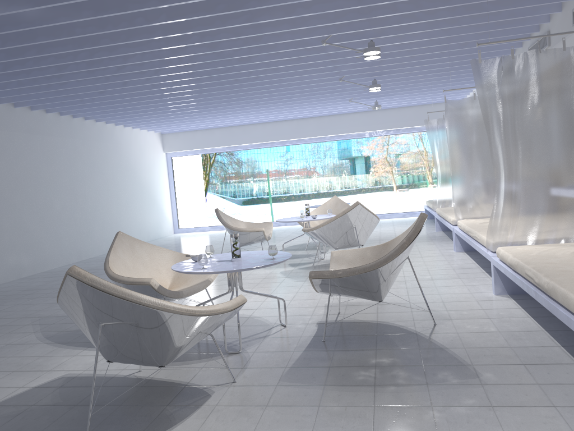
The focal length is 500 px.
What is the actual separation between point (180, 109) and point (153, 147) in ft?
9.45

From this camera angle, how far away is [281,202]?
1346 centimetres

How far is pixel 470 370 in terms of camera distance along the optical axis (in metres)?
2.53

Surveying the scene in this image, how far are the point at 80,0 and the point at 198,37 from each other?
1.44 m

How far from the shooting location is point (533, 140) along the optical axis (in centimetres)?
385

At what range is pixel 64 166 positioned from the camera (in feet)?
27.2

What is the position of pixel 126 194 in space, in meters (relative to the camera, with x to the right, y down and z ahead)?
(-3.30, -0.43, 10.20)

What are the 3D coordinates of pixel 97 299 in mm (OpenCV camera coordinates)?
(-825, 364, 2161)

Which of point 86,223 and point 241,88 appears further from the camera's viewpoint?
point 86,223

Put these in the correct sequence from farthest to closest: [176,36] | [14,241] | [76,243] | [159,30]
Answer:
[76,243] > [14,241] > [176,36] > [159,30]

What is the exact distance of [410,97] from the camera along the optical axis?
9.87 metres

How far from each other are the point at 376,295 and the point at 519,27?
161 inches

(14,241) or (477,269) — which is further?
(14,241)

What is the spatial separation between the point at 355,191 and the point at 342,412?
11076mm

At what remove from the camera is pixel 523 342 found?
2.86m

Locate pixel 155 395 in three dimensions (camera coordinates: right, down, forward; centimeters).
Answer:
(-68, 93, 257)

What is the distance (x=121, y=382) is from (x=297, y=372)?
0.99 meters

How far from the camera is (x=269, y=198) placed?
13.5m

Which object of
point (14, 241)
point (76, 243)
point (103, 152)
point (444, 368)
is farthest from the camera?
point (103, 152)

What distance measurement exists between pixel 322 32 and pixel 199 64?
5.61 feet

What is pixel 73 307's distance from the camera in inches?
89.9

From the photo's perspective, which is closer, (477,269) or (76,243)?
(477,269)

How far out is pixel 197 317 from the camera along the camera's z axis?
7.40ft
